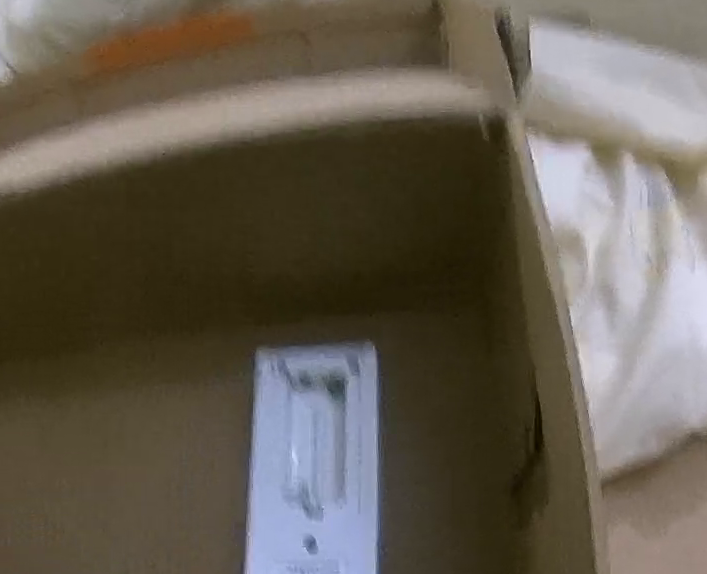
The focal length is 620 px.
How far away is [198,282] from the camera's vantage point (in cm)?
22.6

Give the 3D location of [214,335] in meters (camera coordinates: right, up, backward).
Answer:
(-0.058, -0.020, -0.254)

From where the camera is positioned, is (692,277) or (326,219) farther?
(692,277)

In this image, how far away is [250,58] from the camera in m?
0.326

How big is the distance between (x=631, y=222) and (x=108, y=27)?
305 mm

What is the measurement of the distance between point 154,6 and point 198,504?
28.9 centimetres

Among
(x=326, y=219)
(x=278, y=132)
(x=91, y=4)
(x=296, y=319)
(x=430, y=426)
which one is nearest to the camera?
(x=278, y=132)

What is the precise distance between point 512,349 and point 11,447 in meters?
0.214

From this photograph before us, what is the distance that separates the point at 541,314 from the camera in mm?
142

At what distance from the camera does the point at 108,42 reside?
325 millimetres

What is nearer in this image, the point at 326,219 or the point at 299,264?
the point at 326,219

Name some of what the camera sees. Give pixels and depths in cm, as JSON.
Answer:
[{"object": "white remote", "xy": [311, 507], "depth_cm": 19.1}, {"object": "open cardboard box", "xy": [186, 247], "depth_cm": 20.8}]

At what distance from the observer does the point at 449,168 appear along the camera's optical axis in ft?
0.590

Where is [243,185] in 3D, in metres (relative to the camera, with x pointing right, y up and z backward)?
(-0.032, 0.032, -0.184)

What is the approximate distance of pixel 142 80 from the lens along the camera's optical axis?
1.082 feet

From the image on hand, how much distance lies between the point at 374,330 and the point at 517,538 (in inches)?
3.89

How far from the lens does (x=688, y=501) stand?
0.196m

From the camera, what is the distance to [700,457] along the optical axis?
206 millimetres
